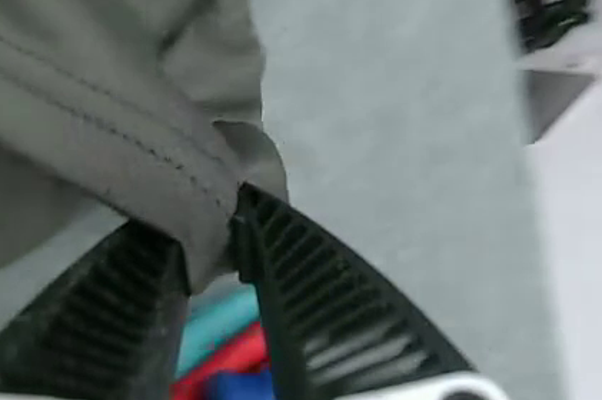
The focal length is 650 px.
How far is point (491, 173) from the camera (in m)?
0.455
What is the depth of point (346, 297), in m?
0.098
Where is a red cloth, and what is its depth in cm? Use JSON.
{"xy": [243, 356], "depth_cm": 27.9}
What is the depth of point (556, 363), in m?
0.538
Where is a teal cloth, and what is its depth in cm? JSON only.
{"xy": [218, 322], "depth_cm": 29.3}
